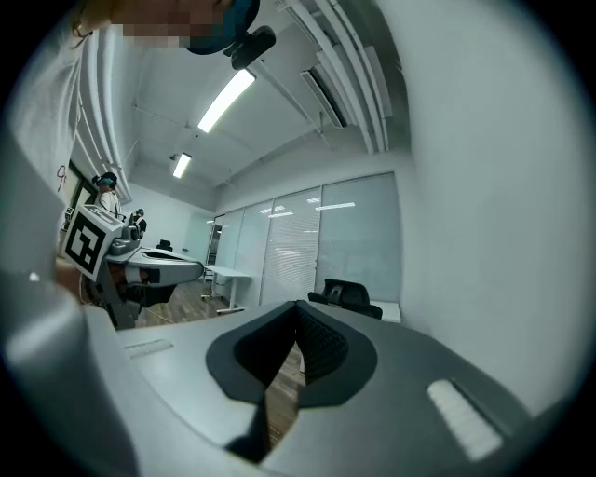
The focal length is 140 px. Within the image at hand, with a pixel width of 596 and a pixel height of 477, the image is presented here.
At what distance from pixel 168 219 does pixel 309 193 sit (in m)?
4.778

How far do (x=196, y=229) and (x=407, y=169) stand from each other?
239.36 inches

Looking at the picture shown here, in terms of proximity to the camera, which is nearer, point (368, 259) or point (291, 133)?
point (368, 259)

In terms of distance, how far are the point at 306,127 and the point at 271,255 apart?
8.604 feet

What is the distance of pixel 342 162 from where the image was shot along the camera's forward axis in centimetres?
223.5

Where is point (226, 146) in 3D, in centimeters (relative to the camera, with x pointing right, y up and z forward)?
(-174.2, 215.6, 288.7)

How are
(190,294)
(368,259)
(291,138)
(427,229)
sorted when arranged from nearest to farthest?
(427,229) → (368,259) → (291,138) → (190,294)

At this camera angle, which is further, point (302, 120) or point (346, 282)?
point (302, 120)

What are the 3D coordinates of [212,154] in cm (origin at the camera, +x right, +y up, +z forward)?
(-226.8, 215.1, 310.1)

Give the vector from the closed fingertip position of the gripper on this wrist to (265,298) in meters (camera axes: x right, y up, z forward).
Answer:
(-0.639, -1.200, 2.515)

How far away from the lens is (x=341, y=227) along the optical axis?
2032mm

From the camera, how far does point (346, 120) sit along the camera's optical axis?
1619 millimetres

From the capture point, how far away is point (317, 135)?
2619mm

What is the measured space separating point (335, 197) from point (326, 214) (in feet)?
1.067

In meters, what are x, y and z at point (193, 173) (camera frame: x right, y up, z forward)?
(-3.561, 2.088, 3.908)

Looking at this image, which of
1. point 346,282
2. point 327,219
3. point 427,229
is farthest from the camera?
point 327,219

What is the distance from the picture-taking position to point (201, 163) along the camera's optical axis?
344.8 cm

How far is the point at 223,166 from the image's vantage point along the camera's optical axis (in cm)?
360.7

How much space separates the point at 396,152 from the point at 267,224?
2.710 m

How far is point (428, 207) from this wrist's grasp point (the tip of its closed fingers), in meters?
1.786

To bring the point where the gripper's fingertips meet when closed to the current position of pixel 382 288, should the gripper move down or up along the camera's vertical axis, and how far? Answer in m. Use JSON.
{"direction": "down", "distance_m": 0.606}

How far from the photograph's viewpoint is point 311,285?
2.118 metres

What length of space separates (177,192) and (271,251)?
4.295 meters

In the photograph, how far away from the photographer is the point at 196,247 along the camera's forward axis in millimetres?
4507

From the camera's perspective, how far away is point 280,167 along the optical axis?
3.178 m

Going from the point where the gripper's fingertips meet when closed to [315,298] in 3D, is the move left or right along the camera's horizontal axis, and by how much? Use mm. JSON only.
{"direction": "right", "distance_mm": 136}

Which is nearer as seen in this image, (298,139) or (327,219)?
(327,219)
